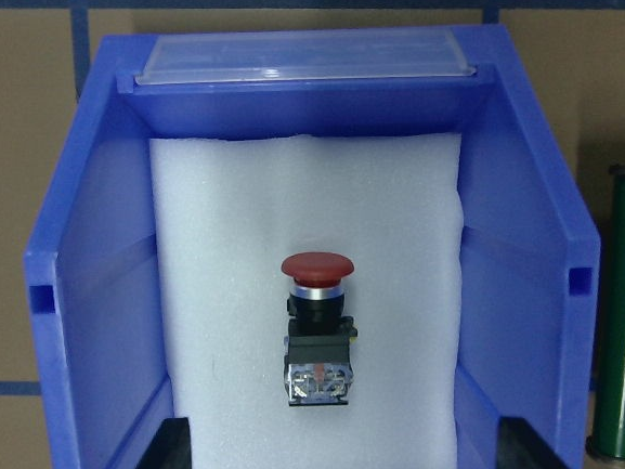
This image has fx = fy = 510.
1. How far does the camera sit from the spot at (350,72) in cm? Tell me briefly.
Somewhere near 24.0 centimeters.
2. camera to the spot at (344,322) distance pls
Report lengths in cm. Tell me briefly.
It's 27.8 centimeters away.
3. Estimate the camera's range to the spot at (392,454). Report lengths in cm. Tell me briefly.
About 30.5 centimeters from the camera.
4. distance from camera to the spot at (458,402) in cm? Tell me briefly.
I'd say 28.8 centimeters.
